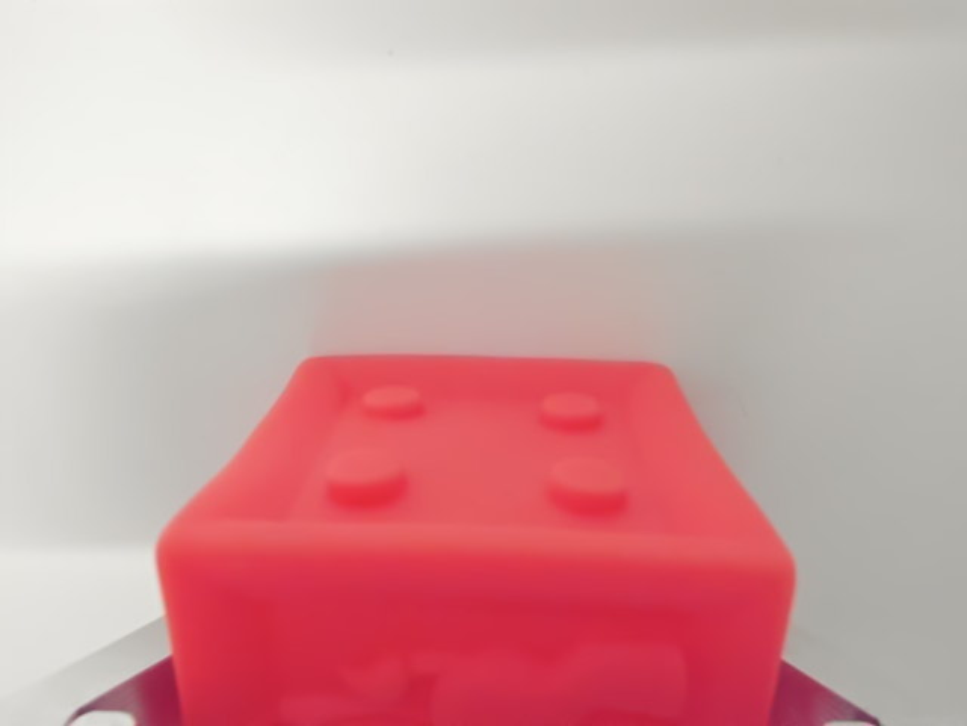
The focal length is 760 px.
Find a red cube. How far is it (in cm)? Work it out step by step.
Location: (441, 540)
Edge pixels: (160, 540), (780, 540)
Apparent span = 780 - 160 = 620 px
Physical span ~ 5.4 cm
Depth = focal length * physical span / apparent span = 760 * 5.4 / 620 = 6.6 cm
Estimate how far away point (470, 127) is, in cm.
10.4
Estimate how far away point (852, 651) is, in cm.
12.7
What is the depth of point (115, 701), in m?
0.08
